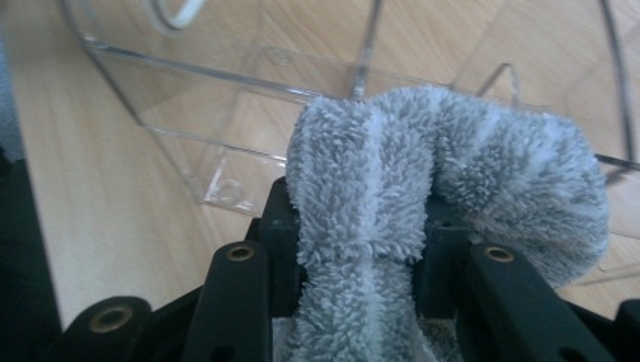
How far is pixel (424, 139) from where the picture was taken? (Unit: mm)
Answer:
84 mm
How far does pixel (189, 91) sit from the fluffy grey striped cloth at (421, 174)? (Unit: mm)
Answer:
213 mm
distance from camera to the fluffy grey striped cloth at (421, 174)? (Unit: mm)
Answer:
81 mm
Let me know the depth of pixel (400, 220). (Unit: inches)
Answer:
3 in
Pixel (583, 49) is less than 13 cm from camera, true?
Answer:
nope
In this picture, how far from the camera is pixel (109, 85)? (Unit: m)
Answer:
0.24 m
